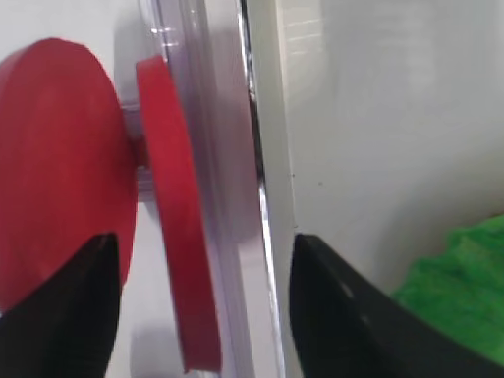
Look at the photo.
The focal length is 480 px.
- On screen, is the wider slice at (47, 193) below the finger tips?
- No.
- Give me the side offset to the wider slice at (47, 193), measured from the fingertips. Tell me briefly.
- Maybe 1.4 inches to the left.
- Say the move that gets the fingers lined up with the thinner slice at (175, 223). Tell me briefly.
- Go 0.2 inches to the left and 0.8 inches up.
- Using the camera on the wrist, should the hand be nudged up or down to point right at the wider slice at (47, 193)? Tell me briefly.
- Should be up.
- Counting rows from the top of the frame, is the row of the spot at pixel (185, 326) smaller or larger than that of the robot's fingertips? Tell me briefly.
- The row number is larger for the spot at pixel (185, 326).
